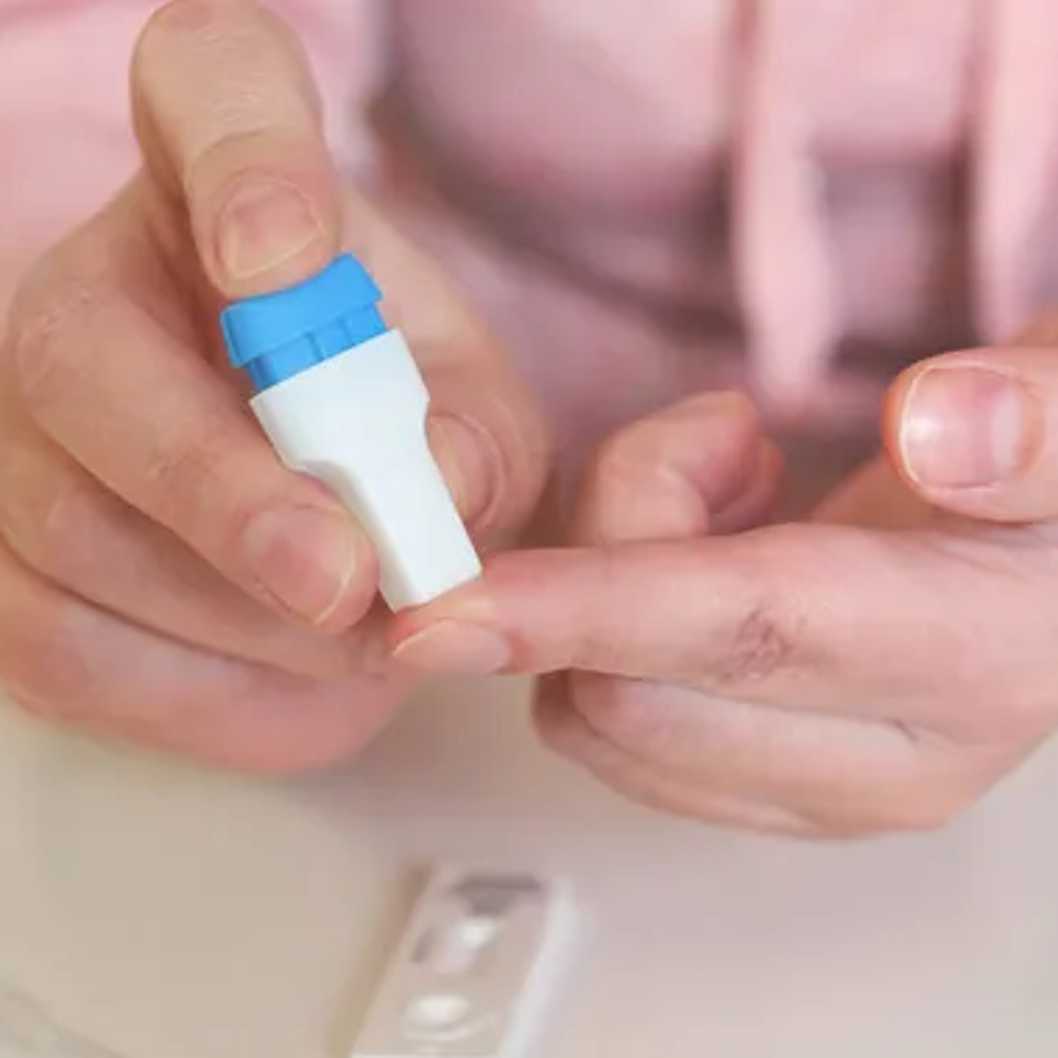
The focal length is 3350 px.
> Looking at this photo, what's the depth of the blue cap on lancet at [302, 322]?
33.3 centimeters.
> I'd like to know the width of the white plastic lancet body at [355, 422].
1.6 centimeters.
> Measure the blue cap on lancet at [302, 322] for me, longest side.
1.6 centimeters.
> depth from camera for the white plastic lancet body at [355, 422]
33.7 centimeters.
> Measure longest side of the white plastic lancet body at [355, 422].
3.4 centimeters.
